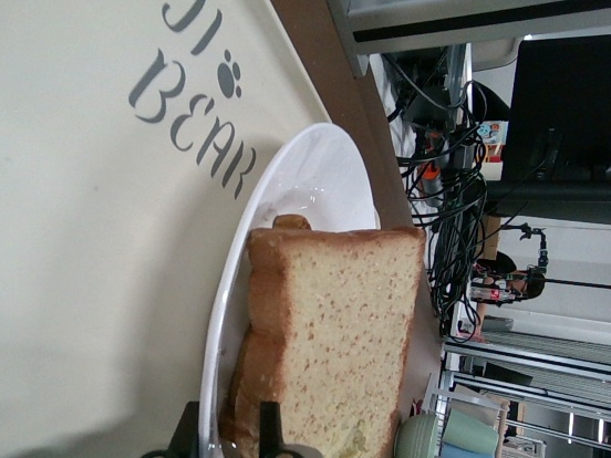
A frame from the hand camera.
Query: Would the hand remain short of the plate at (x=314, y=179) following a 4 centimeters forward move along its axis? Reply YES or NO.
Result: YES
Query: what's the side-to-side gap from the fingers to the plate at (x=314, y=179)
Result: 4.1 centimeters to the right
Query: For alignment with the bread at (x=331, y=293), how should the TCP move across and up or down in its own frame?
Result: 4.0 centimeters to the right and 4.9 centimeters up
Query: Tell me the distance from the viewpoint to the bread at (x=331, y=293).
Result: around 18.0 centimeters
